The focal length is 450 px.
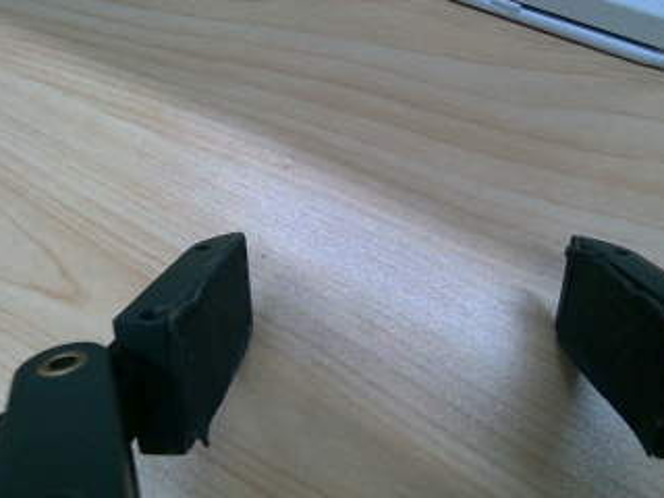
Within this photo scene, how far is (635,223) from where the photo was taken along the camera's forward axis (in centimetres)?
11.2

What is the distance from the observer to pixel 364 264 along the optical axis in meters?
0.112

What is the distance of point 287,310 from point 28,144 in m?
0.094

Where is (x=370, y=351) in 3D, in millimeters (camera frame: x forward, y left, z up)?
(102, -9, -23)

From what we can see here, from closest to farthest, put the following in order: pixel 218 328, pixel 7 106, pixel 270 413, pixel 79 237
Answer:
pixel 218 328, pixel 270 413, pixel 79 237, pixel 7 106

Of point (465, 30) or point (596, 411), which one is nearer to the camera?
point (596, 411)

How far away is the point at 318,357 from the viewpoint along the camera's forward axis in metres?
0.102

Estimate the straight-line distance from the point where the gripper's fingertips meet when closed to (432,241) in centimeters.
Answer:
1.2

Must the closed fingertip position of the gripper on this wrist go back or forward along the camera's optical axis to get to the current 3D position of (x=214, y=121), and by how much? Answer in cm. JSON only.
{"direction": "forward", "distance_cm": 2.6}

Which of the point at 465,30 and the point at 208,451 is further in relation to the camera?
the point at 465,30

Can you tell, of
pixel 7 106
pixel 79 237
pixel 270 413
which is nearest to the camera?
pixel 270 413

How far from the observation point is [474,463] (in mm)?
89

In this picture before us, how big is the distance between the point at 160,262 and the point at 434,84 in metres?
0.096

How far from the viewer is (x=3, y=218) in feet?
0.411

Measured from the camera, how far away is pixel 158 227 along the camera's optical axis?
0.121 meters

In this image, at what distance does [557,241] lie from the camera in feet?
0.366

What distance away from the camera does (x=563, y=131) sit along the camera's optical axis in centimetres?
12.8

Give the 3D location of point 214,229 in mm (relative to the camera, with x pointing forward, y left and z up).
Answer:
(120, 30, 5)

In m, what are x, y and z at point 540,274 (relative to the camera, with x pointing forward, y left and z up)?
(0.108, -0.052, -0.006)

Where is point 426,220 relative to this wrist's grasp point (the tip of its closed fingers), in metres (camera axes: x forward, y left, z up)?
(0.006, -0.007, 0.014)

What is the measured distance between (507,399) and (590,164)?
0.236ft

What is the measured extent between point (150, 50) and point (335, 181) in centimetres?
8.3

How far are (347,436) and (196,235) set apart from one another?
63 mm

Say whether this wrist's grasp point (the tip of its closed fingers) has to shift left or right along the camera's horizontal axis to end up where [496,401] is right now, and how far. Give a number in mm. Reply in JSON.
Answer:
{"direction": "right", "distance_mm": 18}

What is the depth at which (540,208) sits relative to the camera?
11.6 cm

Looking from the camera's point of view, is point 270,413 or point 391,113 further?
point 391,113

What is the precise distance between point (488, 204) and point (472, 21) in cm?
7.6
